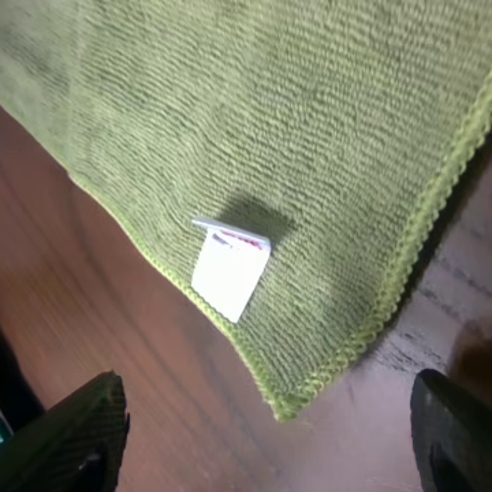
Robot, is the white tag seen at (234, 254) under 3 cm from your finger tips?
No.
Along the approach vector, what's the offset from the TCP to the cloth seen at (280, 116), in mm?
44
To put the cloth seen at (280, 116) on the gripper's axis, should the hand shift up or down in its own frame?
up
